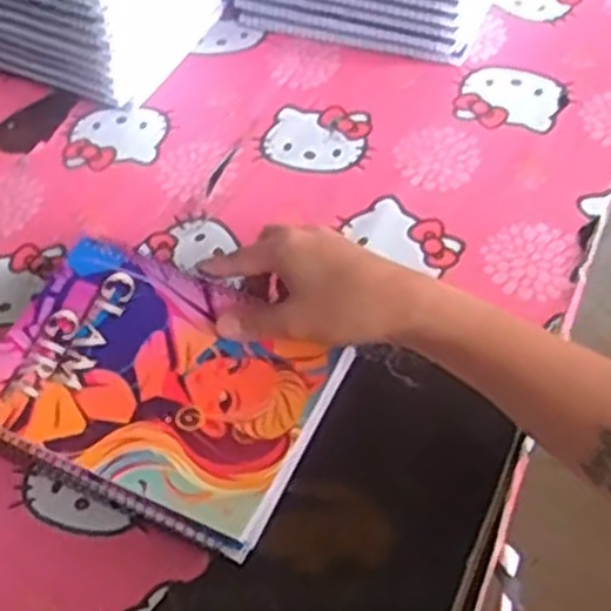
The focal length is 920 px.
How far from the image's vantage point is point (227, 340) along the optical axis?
0.559 meters

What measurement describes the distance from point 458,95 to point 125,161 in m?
0.272

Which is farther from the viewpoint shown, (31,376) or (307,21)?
(307,21)

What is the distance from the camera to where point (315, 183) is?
69.5 centimetres

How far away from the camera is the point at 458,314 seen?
0.490m

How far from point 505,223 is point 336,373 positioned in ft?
0.621

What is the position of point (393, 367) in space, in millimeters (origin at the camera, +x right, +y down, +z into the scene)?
(54, 38, 582)

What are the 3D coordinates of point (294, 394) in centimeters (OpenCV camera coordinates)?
(-0.7, 5.2, 53.8)

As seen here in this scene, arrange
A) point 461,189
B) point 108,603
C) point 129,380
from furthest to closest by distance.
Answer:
1. point 461,189
2. point 129,380
3. point 108,603

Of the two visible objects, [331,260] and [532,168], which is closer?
[331,260]

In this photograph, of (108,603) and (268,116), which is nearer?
(108,603)

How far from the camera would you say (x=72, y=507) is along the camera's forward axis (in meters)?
0.529

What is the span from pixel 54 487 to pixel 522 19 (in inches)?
21.92

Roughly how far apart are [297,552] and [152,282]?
196mm

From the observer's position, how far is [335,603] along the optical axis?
1.620ft

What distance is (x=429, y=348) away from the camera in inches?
19.68

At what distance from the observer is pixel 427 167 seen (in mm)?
699

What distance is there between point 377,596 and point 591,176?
1.159 ft

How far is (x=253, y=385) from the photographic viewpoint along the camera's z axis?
21.31 inches

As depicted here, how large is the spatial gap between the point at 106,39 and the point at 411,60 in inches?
10.22

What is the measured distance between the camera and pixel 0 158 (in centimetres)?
72.2

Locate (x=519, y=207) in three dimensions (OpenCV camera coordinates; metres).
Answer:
(0.151, -0.070, 0.671)

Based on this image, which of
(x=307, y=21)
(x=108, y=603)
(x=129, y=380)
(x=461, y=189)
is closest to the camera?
(x=108, y=603)
